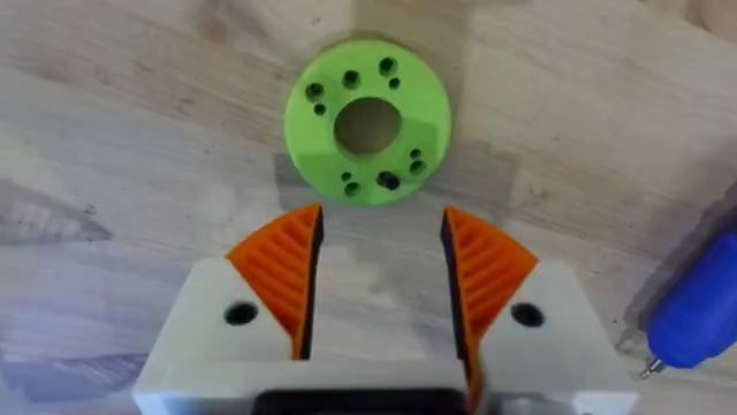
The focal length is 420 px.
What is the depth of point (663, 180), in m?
0.280
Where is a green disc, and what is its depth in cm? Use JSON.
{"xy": [362, 69], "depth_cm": 21.1}
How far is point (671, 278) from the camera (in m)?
0.319
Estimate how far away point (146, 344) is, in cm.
30.7
